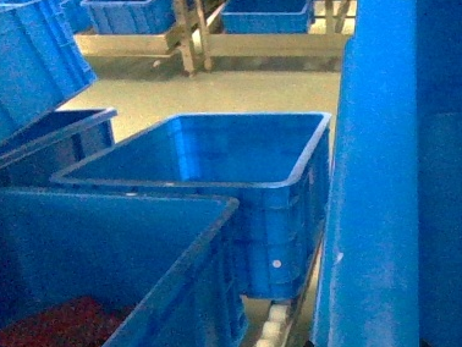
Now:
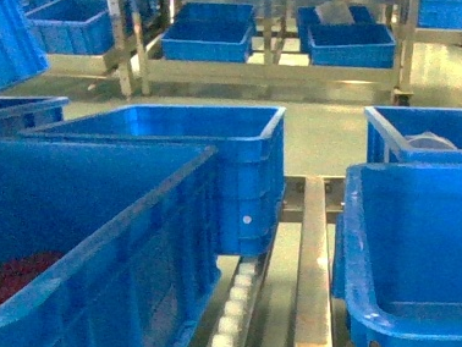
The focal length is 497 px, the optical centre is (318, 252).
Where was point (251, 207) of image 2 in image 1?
[280, 251]
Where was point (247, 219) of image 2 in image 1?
[277, 263]
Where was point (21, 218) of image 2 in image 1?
[57, 263]
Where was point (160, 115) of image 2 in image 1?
[205, 124]
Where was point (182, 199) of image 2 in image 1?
[190, 283]
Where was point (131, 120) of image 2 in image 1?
[175, 131]
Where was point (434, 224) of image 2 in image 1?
out of view
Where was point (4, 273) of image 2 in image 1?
[37, 328]
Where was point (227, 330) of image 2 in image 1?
out of view
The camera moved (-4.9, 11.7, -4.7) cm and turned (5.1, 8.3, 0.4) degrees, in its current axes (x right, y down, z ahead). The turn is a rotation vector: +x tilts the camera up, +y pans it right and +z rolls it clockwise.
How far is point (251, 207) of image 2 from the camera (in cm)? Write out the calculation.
Match in image 1: (280, 251)
Lens distortion: small
Without the rotation = (280, 251) rotated by (-5.1, -8.3, -0.4) degrees = (206, 296)
Parallax in y = 296 − 207 = 89 px
Pixels from centre = 296 − 252 = 44 px
Depth = (focal length × move down − pixels from centre × move ahead) / parallax = (497 × 11.7 − 44 × (-4.7)) / 89 = (5814.9 − (-206.8)) / 89 = 6021.7 / 89 = 67.7 cm
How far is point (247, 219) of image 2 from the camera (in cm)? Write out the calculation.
Match in image 1: (277, 263)
Lens distortion: small
Without the rotation = (277, 263) rotated by (-5.1, -8.3, -0.4) degrees = (203, 309)
Parallax in y = 309 − 219 = 90 px
Pixels from centre = 309 − 252 = 57 px
Depth = (focal length × move down − pixels from centre × move ahead) / parallax = (497 × 11.7 − 57 × (-4.7)) / 90 = (5814.9 − (-267.9)) / 90 = 6082.8 / 90 = 67.6 cm
